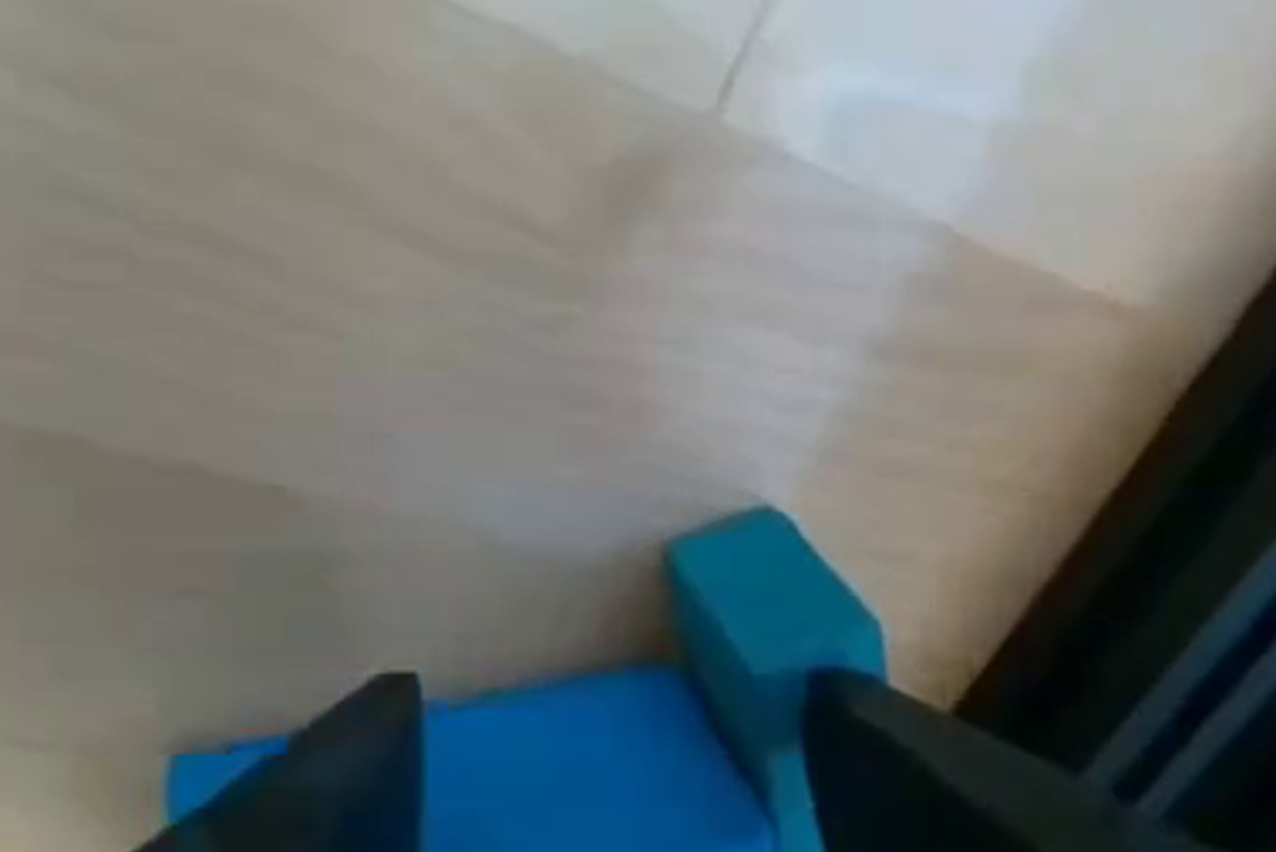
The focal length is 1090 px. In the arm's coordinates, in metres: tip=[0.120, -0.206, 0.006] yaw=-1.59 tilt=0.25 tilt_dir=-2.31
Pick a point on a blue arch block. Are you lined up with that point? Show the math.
Blue arch block: at (553, 830)
Going straight down, the gripper lands at: (555, 616)
Gap right in the picture: about -0.005 m
Gap up in the picture: about -0.011 m
Picture right, in the arm's axes = (cos(yaw), sin(yaw)) = (cos(-1.59), sin(-1.59)) = (-0.019, -1.000)
Picture up, in the arm's axes = (-sin(yaw), cos(yaw)) = (1.000, -0.019)
Move = gap right * picture right + gap up * picture up = -0.005 * (-0.019, -1.000) + (-0.011) * (1.000, -0.019) = (-0.011, 0.005) m
New position = tip + move = (0.120, -0.206) + (-0.011, 0.005) = (0.109, -0.201) m
Distance to move = sqrt((-0.011)^2 + 0.005^2) = 0.012 m
Lined up (within 0.02 m)? 0.012 < 0.02, so yes
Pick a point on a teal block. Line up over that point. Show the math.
Teal block: at (762, 621)
Going straight down, the gripper lands at: (555, 616)
Gap right in the picture: about 0.018 m
Gap up in the picture: about 0.007 m
Picture right, in the arm's axes = (cos(yaw), sin(yaw)) = (cos(-1.59), sin(-1.59)) = (-0.019, -1.000)
Picture up, in the arm's axes = (-sin(yaw), cos(yaw)) = (1.000, -0.019)
Move = gap right * picture right + gap up * picture up = 0.018 * (-0.019, -1.000) + 0.007 * (1.000, -0.019) = (0.007, -0.018) m
New position = tip + move = (0.120, -0.206) + (0.007, -0.018) = (0.127, -0.224) m
Distance to move = sqrt(0.007^2 + (-0.018)^2) = 0.019 m
Already lined up (within 0.02 m)? 0.019 < 0.02, so yes
